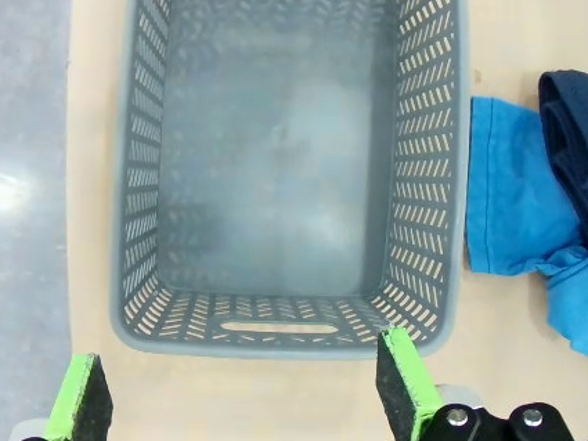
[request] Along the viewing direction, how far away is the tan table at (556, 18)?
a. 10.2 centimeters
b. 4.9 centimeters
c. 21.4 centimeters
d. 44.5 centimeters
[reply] d
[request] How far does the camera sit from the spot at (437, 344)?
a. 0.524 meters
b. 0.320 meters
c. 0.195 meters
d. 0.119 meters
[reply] b
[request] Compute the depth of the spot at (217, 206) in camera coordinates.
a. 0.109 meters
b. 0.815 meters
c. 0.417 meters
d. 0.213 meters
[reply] c
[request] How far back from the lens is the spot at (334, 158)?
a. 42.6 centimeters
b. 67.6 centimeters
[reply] a
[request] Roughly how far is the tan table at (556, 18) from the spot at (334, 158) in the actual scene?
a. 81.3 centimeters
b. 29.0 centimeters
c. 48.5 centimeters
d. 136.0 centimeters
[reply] b
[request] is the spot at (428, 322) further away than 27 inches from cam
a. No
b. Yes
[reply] a
